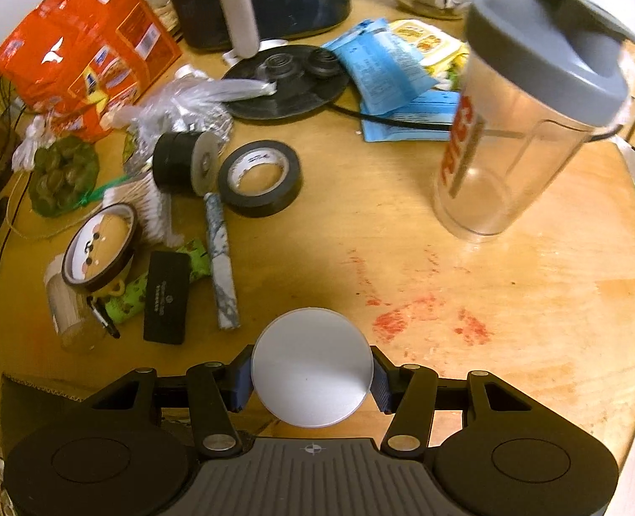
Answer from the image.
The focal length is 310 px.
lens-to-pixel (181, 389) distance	8.1 cm
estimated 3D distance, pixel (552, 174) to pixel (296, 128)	23.2 cm
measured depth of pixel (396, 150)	27.3 cm
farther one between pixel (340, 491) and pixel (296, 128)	pixel (296, 128)
